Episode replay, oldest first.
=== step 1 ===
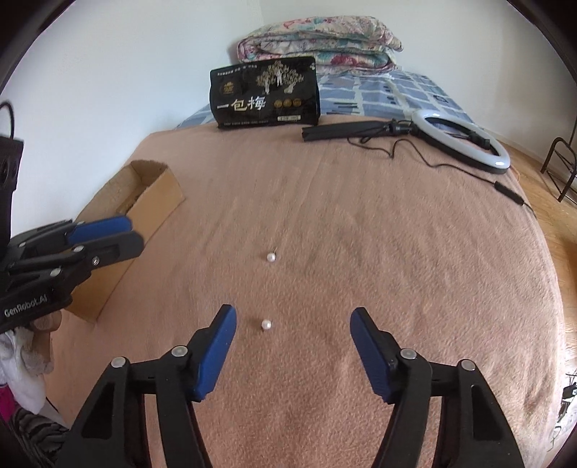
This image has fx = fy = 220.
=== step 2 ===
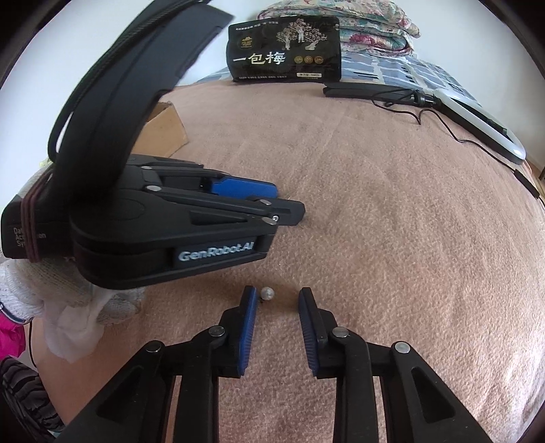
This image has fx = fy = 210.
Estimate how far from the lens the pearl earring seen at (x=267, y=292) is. Depth: 12.7 centimetres.
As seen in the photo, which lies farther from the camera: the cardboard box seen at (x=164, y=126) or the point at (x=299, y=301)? Probably the cardboard box seen at (x=164, y=126).
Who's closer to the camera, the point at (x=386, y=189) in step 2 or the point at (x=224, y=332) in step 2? The point at (x=224, y=332) in step 2 sits closer.
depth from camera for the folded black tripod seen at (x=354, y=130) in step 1 The depth is 34.1 centimetres.
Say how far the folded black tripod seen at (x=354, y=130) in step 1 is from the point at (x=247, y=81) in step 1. About 24.8 centimetres apart.
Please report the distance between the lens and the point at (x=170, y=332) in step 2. Roughly 12.4 centimetres from the viewpoint.
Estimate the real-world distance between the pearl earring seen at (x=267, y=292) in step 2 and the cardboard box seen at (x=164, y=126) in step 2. The distance is about 23.4 centimetres.
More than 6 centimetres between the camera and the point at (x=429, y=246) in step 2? Yes.
